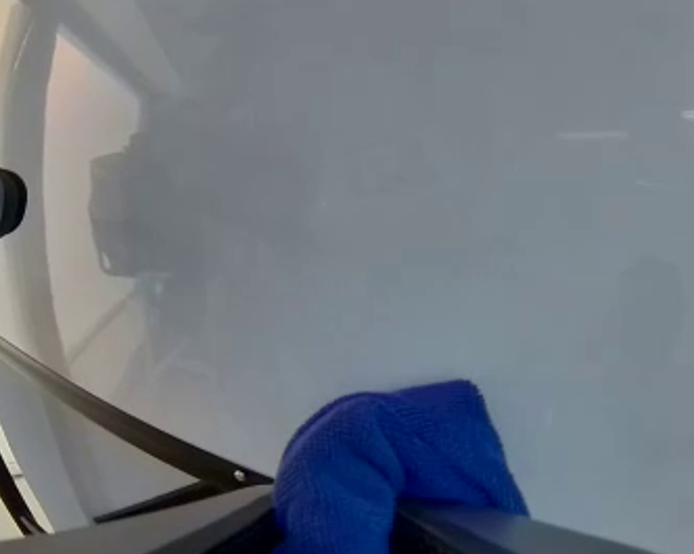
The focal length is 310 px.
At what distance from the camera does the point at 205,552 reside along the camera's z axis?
50 mm

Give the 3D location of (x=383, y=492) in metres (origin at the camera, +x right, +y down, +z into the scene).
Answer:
(0.011, 0.059, 0.074)

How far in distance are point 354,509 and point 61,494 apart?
38.58 inches

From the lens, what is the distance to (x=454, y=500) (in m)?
0.076

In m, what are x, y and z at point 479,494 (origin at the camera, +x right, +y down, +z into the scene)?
(0.041, 0.063, 0.077)

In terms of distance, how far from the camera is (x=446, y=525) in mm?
62

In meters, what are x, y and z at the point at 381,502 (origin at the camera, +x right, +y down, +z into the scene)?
(0.010, 0.061, 0.072)

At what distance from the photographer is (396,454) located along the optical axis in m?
0.082

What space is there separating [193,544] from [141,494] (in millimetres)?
994

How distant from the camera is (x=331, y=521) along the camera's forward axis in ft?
0.218

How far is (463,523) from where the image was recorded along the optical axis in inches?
2.48

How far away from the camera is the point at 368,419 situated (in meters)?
0.085

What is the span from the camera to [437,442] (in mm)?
83

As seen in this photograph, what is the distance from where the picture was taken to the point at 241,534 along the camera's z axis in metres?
0.060

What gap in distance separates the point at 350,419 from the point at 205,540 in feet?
0.166
